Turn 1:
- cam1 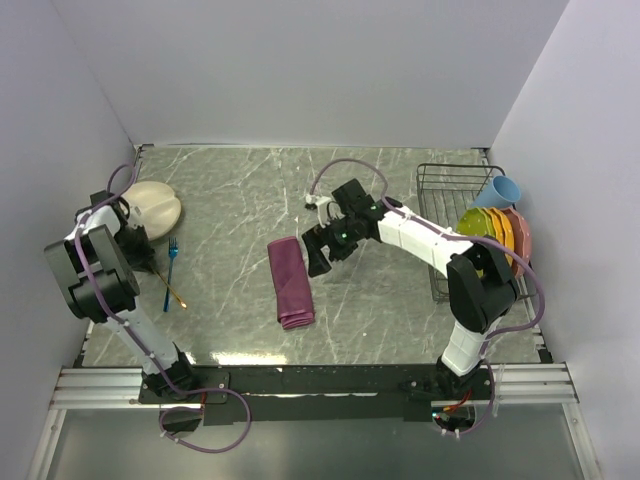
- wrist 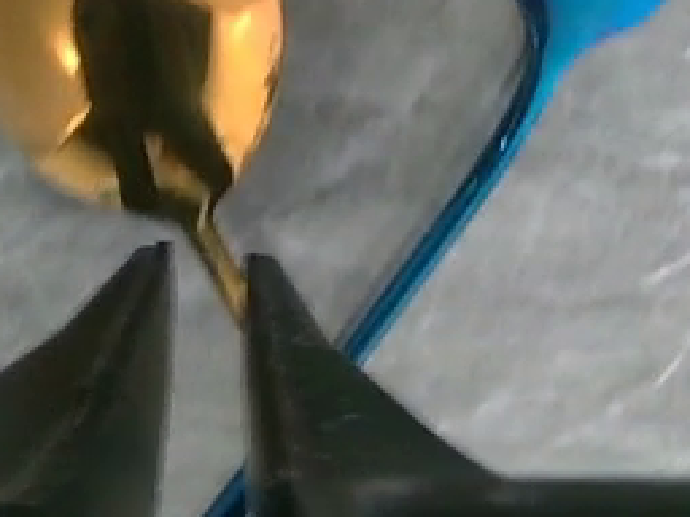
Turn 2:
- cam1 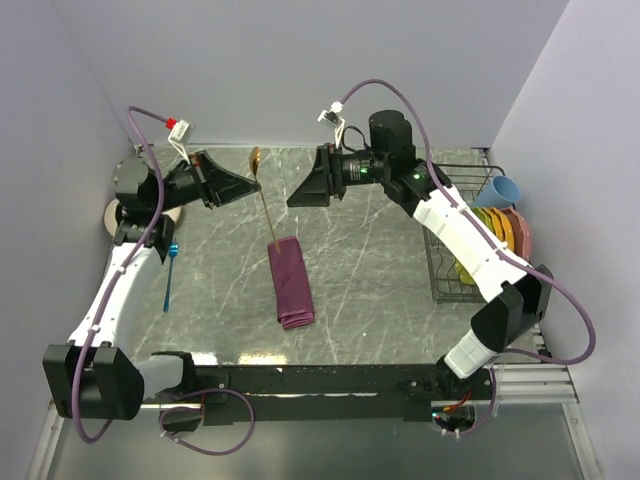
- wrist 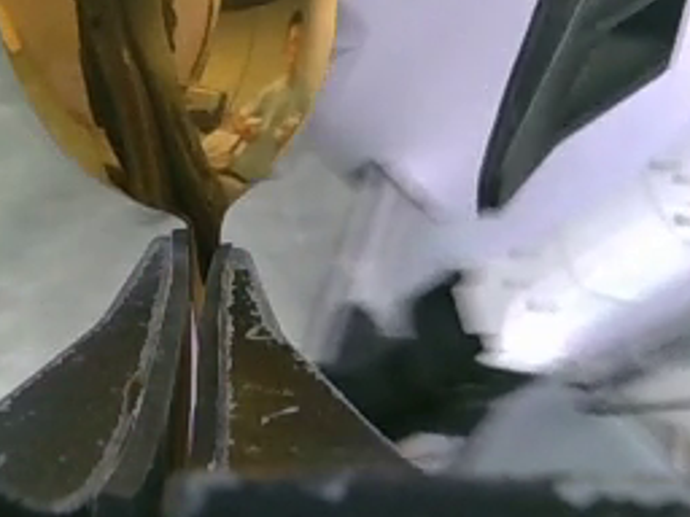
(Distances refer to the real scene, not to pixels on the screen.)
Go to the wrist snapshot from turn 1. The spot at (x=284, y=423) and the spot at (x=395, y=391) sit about 119 mm from each other.
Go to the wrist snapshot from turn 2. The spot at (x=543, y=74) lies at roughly 209 mm from the camera.
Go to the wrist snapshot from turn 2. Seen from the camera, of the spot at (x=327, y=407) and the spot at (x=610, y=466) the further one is the spot at (x=610, y=466).
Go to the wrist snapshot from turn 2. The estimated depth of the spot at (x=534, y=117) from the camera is 215 mm.
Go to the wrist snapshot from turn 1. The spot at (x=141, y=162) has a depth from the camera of 123 mm.
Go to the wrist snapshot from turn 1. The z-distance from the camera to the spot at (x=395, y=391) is 203 mm.
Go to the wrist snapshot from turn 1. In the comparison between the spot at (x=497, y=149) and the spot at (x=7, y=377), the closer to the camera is the spot at (x=7, y=377).
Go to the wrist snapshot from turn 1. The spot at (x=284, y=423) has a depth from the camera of 86 mm.
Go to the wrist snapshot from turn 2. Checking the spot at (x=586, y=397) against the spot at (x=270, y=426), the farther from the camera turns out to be the spot at (x=586, y=397).
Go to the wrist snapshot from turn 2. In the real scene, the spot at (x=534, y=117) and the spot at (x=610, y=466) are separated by 874 mm, point to point.
